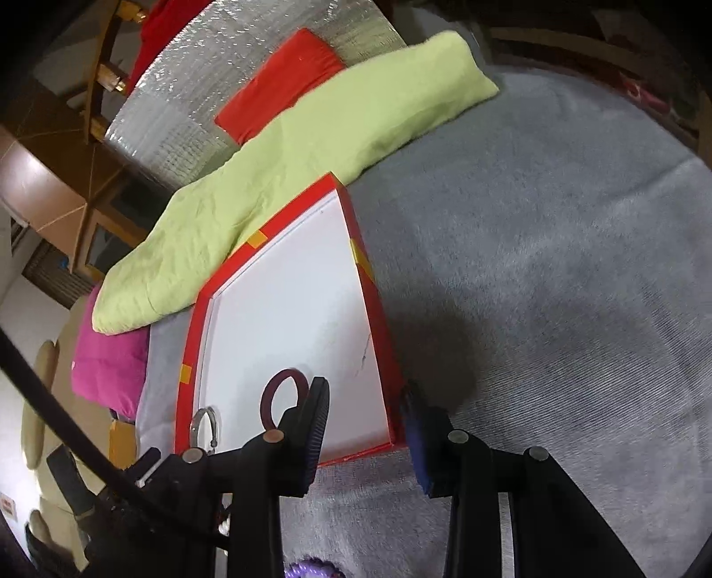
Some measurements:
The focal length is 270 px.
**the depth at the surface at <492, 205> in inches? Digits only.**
7

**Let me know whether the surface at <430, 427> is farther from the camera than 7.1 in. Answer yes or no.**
no

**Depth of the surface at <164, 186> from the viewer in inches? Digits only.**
31

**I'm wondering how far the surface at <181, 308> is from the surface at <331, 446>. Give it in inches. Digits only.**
16

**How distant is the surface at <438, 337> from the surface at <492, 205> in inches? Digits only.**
4

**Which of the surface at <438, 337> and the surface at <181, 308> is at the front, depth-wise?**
surface at <438, 337>

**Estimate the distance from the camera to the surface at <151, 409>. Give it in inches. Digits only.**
15

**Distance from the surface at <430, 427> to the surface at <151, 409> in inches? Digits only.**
21

